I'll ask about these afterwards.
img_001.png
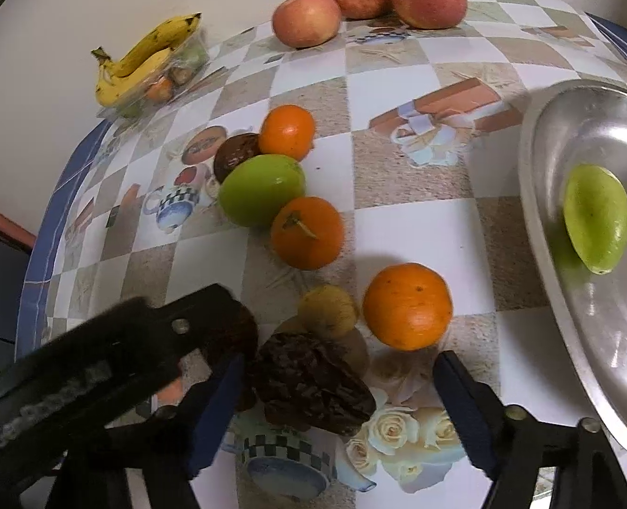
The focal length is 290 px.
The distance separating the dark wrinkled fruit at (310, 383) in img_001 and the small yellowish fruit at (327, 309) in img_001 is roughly 3.3 centimeters.
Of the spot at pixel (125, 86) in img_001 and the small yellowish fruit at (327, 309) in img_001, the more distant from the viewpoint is the spot at pixel (125, 86) in img_001.
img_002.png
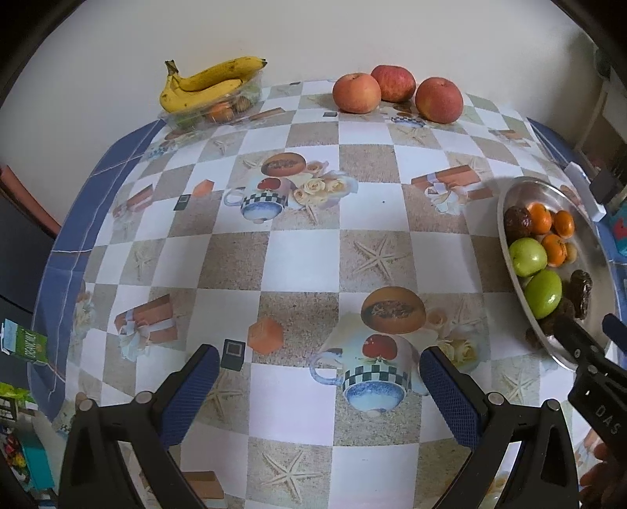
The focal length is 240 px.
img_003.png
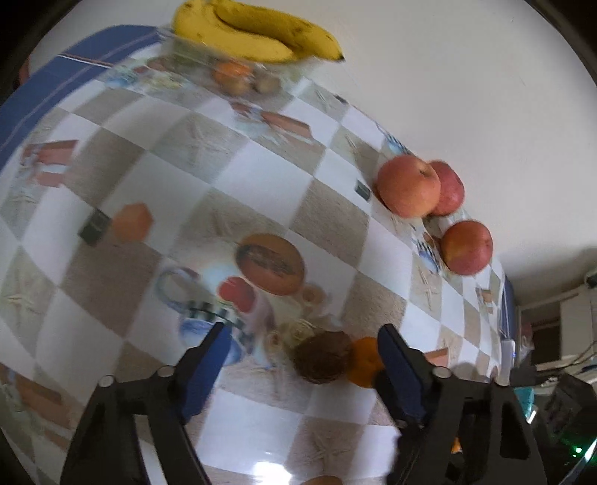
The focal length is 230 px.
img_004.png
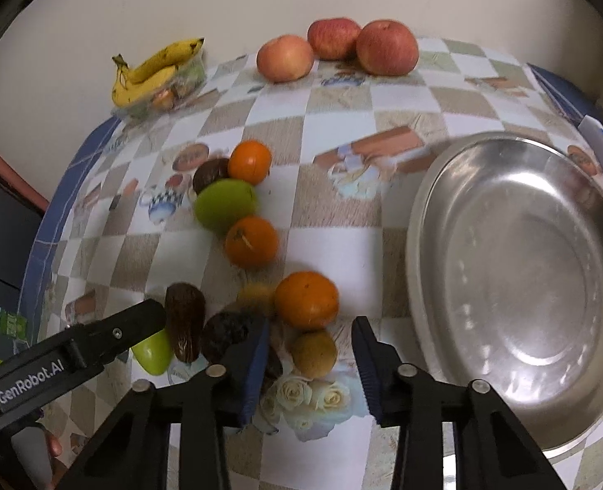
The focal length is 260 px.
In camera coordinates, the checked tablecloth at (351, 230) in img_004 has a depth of 17.2 centimeters.
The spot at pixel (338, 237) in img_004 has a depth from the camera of 17.3 centimeters.
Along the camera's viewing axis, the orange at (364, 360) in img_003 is 14.2 centimeters out.
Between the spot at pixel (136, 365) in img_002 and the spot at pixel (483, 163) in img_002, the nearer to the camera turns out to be the spot at pixel (136, 365) in img_002.
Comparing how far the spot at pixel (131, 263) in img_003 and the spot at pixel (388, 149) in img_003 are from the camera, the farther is the spot at pixel (388, 149) in img_003.
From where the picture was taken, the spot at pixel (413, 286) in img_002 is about 18.9 centimeters away.
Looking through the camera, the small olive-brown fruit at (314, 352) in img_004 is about 12.6 centimeters away.
